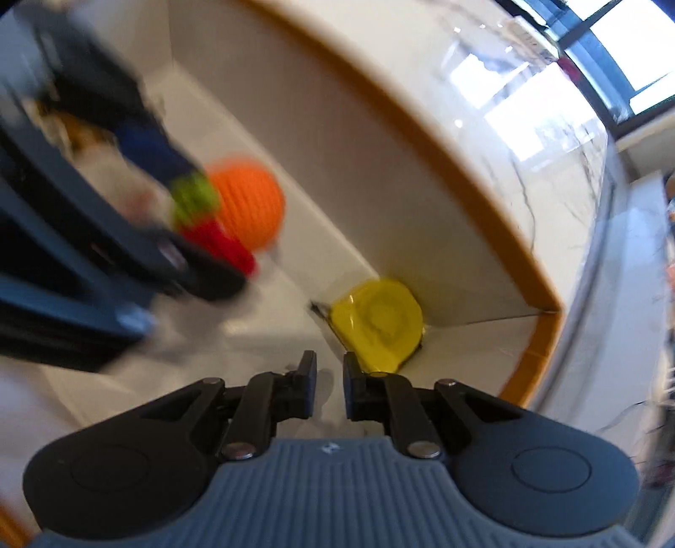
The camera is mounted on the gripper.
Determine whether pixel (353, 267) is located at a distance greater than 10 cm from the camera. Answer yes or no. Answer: Yes.
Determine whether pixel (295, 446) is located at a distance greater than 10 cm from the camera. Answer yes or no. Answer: No.
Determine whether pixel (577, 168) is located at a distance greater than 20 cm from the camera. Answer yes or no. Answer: Yes.
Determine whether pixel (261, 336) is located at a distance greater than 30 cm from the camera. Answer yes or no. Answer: No.
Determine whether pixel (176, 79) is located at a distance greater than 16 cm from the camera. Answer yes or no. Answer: Yes.
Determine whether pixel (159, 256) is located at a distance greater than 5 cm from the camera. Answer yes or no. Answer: Yes.
